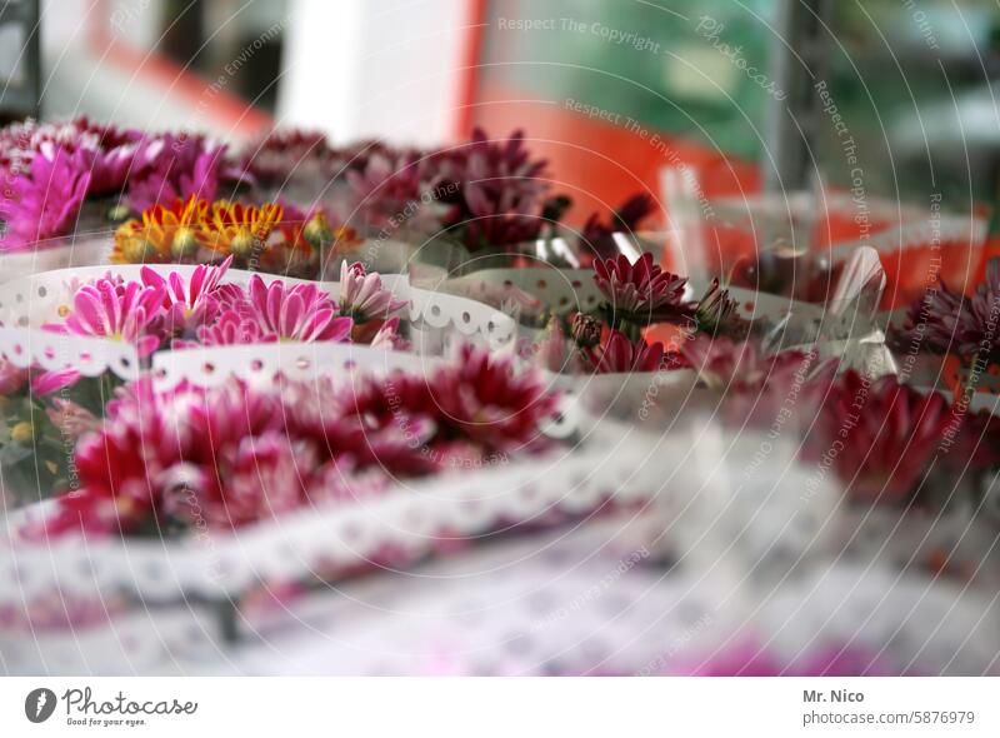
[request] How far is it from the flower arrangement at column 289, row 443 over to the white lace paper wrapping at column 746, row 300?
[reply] They're about 23.7 cm apart.
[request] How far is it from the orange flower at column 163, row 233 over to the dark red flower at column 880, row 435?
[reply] They're about 35.7 cm apart.
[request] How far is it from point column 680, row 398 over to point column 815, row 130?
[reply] They're about 30.8 cm apart.
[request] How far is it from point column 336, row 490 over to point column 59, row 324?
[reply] They're about 15.0 cm apart.
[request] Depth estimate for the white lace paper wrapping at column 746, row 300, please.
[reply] Depth: 71.2 cm.
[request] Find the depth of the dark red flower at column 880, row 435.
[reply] I'd estimate 67.5 cm.
